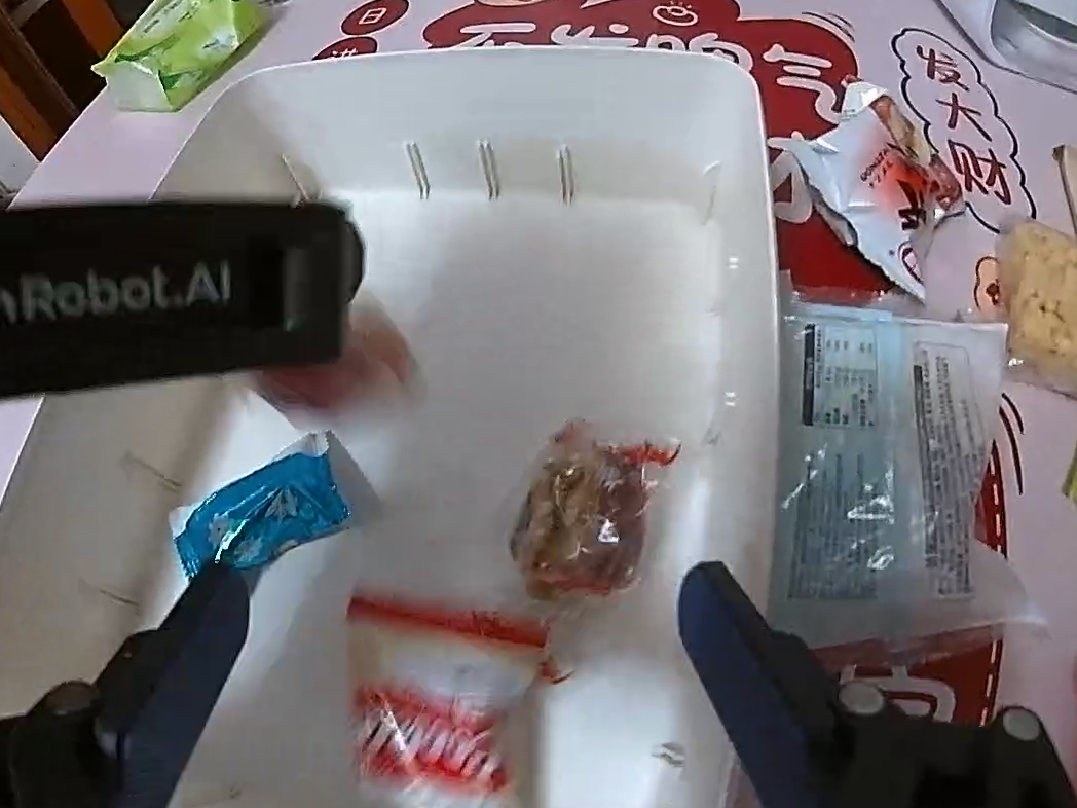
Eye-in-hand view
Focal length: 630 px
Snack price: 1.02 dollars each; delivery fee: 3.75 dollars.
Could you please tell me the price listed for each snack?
The listed price is 1.02 dollars for each snack.
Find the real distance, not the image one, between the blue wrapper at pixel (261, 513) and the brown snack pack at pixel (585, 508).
12 centimetres
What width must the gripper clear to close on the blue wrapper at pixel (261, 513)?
4 centimetres
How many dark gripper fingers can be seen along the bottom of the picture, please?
Two gripper fingers
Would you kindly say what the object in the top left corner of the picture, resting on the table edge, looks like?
It is a light green, soft-looking plastic package.
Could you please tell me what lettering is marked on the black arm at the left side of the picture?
The visible part of the white lettering reads "Robot.AI".
